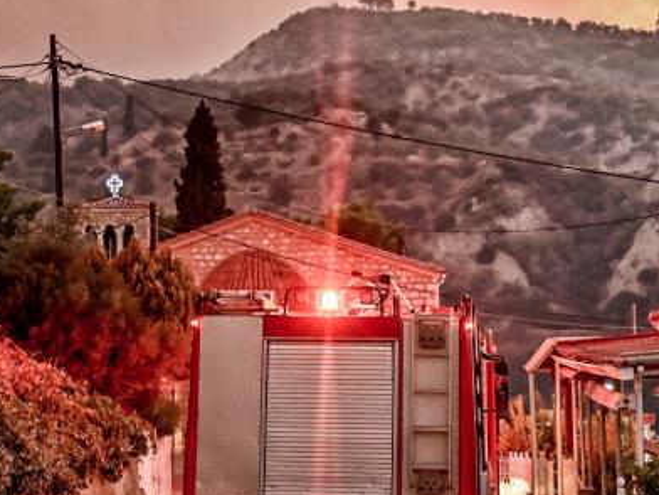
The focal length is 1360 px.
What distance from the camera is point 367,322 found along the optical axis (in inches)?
518

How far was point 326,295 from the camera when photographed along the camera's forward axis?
552 inches

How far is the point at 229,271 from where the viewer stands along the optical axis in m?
54.1

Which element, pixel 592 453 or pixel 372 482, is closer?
pixel 372 482

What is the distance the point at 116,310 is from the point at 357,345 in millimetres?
16694

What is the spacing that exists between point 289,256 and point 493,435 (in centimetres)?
3703

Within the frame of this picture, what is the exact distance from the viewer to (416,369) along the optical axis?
515 inches

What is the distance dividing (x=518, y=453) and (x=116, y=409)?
45.2 ft

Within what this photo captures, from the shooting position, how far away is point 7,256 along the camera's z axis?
29.2 metres

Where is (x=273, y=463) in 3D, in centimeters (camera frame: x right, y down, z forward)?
(-54, 209, 1321)

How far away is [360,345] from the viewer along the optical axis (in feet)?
43.3

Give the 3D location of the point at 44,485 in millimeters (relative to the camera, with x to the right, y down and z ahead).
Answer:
(-4102, 3424, 19711)

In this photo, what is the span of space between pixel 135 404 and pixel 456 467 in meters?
19.0

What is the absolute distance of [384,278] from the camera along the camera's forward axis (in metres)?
14.9

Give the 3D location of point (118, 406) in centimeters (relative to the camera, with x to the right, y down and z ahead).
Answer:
(-401, 302, 2600)

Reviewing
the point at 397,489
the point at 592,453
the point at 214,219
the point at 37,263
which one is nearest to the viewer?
the point at 397,489

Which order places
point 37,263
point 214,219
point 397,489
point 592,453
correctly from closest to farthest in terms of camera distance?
1. point 397,489
2. point 592,453
3. point 37,263
4. point 214,219

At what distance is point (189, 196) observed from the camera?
75.0m

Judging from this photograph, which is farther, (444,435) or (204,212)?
(204,212)

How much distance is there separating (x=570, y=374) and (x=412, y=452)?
26.6 feet

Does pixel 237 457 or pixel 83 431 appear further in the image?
pixel 83 431

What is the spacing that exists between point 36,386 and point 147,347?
7.74m

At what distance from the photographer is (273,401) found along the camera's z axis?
1325 centimetres
